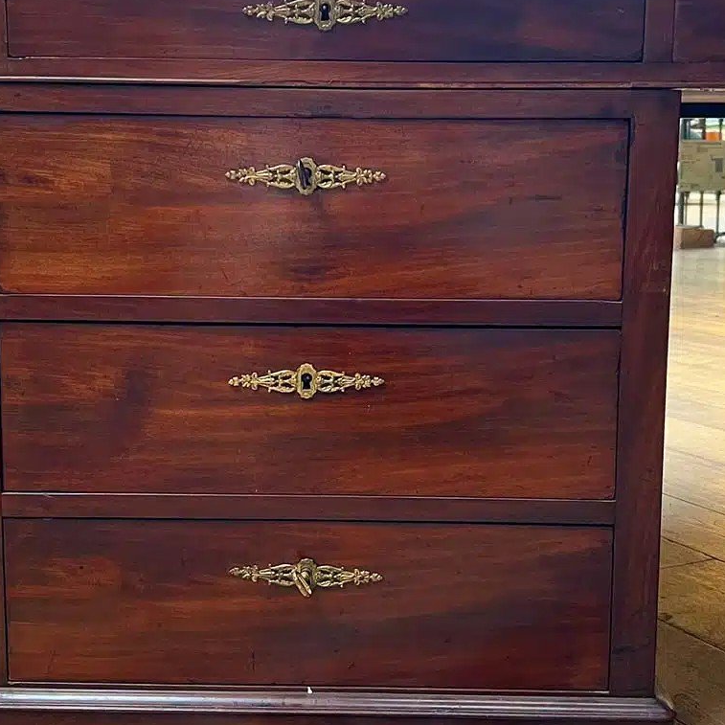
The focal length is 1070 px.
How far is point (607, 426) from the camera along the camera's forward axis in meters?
1.02

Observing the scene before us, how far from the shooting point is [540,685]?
1.06 metres

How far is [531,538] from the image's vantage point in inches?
40.8

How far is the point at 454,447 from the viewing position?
1.03 m

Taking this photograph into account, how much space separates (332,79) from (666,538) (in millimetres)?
1066

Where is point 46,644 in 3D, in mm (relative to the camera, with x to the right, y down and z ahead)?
(-309, 275, 1069)

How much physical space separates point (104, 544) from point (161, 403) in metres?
0.15

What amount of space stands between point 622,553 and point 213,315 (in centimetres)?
45

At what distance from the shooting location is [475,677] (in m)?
1.06

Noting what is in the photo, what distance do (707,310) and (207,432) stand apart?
11.3 feet

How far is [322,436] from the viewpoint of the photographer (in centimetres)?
103

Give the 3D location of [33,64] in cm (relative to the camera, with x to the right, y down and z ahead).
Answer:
(-30, -27, 97)

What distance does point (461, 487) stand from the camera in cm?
103

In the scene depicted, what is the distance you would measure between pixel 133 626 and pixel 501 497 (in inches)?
15.0

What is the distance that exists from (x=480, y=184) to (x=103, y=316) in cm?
37

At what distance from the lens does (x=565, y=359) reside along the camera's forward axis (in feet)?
3.32

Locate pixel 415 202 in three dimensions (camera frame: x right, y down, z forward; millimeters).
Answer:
(49, -149, 991)

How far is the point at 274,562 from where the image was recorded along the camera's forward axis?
3.44 feet
